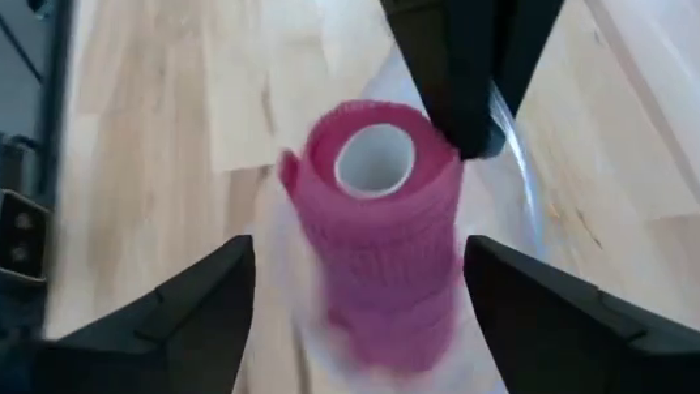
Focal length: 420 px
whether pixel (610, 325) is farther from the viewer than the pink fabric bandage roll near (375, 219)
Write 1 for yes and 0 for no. 0
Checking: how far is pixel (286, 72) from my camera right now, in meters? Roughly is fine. Looks like 0.31 meters.
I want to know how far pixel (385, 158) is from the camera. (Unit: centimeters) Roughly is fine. Looks like 10 centimeters.
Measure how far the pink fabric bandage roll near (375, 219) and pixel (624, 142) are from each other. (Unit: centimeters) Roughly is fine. My estimate is 29 centimeters.
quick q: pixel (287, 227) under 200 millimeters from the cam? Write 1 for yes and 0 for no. 0
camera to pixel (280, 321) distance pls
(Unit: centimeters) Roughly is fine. The camera is 24 centimeters from pixel (280, 321).
